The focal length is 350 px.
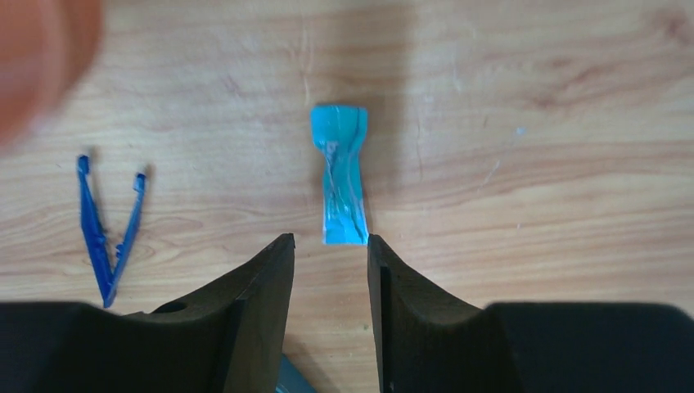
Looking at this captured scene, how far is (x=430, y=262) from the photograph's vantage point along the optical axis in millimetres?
190

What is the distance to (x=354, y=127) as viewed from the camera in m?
0.141

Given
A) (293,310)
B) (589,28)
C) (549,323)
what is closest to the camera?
(549,323)

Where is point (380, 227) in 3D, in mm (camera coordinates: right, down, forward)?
(19, 16, 178)

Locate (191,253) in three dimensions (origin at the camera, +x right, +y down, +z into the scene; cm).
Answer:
(-8.5, 3.3, 19.4)

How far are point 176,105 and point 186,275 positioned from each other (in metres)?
0.106

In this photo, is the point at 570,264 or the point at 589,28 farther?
the point at 570,264

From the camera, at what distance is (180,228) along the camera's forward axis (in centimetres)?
18.4

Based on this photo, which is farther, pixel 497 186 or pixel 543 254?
pixel 543 254

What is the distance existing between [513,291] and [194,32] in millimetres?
204

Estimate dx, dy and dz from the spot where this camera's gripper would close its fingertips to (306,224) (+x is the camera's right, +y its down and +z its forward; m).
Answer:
(-0.013, -0.004, 0.030)

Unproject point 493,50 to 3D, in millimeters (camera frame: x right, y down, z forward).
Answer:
(55, -53, 128)

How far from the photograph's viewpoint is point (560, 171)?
0.509ft

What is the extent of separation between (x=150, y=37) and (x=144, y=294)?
0.516 feet

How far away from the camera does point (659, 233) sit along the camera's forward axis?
17.3 centimetres

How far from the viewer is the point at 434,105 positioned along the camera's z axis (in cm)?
14.0

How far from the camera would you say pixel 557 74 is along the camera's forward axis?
13.1 centimetres

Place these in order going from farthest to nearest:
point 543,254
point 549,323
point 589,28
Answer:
point 543,254 > point 589,28 > point 549,323

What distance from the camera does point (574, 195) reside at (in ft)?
0.531

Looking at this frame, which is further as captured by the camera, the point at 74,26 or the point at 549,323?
the point at 74,26

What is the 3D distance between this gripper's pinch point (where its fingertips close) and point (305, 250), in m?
0.044

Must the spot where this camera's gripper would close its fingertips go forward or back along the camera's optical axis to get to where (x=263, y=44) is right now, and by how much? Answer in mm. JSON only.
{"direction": "back", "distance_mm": 19}

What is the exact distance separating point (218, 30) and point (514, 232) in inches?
6.33

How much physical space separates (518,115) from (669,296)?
156 mm

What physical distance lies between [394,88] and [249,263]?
0.278 feet

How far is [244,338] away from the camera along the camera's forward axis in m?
0.075

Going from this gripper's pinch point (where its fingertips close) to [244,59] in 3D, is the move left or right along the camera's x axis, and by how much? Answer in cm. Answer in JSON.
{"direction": "left", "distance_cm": 3.2}
